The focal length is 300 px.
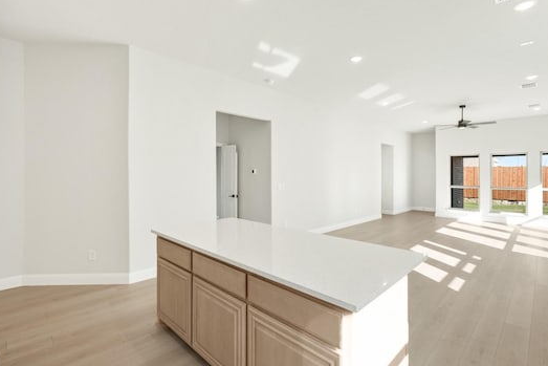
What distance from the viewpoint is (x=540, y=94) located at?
5143mm

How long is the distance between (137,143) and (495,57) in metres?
4.59

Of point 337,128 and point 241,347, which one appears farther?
point 337,128

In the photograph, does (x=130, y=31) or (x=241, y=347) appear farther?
(x=130, y=31)

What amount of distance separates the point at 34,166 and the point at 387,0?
421 centimetres

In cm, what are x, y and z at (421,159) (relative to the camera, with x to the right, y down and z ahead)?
(512, -80, 1012)

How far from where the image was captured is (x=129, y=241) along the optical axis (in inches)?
150

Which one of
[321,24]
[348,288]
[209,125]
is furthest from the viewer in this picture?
[209,125]

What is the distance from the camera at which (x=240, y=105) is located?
4.92m

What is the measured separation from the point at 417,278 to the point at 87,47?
4.88 m

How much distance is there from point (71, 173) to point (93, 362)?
7.66 feet

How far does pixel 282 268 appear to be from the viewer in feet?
5.14

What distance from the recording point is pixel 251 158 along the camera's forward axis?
5820 millimetres

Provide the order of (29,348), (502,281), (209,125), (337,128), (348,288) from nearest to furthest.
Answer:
(348,288) → (29,348) → (502,281) → (209,125) → (337,128)

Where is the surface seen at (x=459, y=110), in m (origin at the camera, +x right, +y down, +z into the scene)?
(4.25, -1.65, 6.60)

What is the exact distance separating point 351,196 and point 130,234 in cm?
506

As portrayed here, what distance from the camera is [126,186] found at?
3.79m

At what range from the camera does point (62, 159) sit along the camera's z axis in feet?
12.4

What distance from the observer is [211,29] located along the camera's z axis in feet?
10.7

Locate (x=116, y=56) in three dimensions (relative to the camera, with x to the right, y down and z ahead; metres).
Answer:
(-1.88, -1.53, 3.75)

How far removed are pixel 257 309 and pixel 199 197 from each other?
3.01 metres

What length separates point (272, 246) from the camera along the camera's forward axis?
203 cm

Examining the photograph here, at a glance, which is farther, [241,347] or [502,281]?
[502,281]
